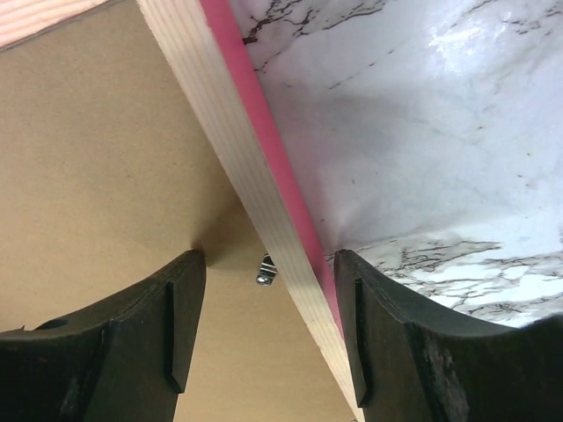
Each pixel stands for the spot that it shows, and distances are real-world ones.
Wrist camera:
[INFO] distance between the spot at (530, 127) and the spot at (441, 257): 65 mm
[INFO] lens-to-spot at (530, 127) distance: 108 mm
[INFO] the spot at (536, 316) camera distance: 174 mm
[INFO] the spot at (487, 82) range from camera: 100 mm
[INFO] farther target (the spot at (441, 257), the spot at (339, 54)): the spot at (441, 257)
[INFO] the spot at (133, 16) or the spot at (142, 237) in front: the spot at (133, 16)
